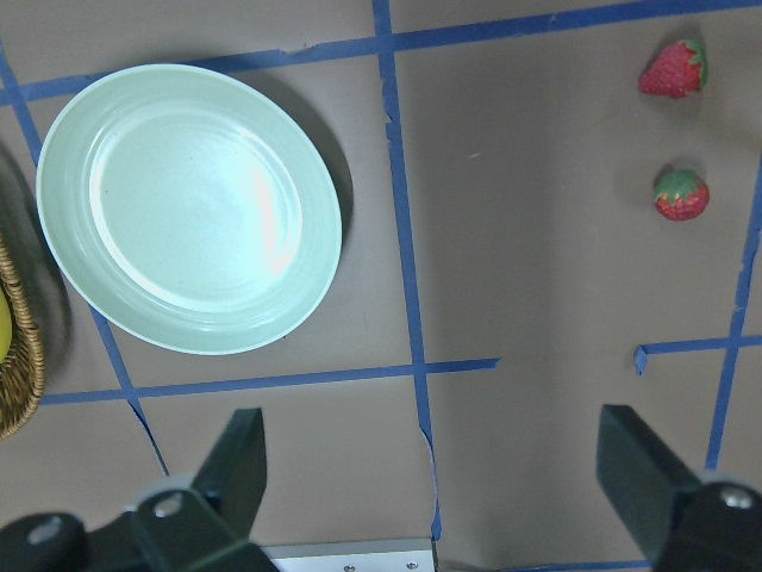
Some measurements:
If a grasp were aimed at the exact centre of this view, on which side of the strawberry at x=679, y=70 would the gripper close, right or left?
Left
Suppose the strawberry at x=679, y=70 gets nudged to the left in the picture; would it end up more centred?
Yes
